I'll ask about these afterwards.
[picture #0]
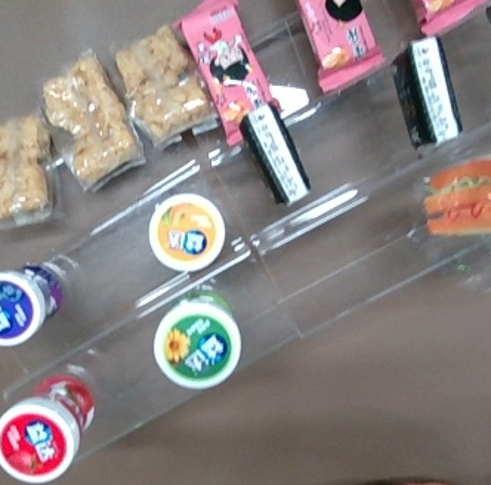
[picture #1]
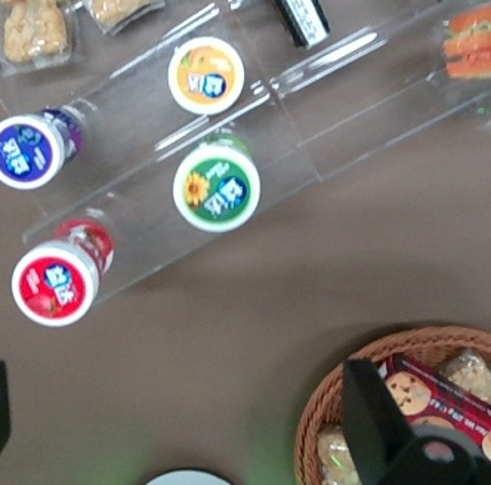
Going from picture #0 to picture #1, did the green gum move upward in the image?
Yes.
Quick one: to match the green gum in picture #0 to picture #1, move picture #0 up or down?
Up.
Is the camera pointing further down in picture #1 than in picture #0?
Yes.
